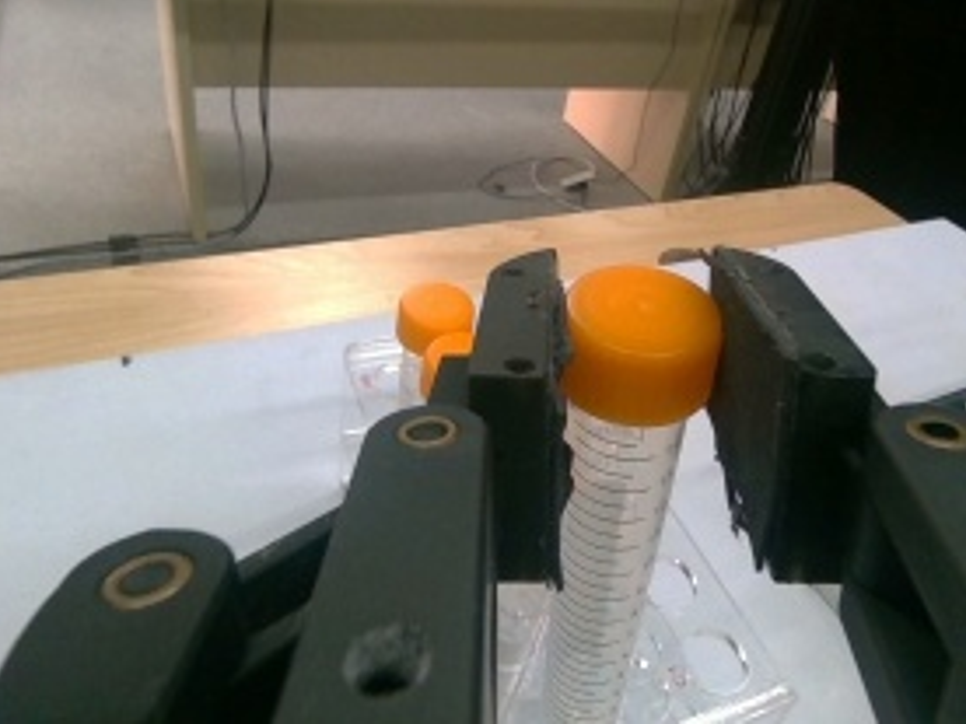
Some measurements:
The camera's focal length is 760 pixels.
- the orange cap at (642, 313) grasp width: 0.7 inches
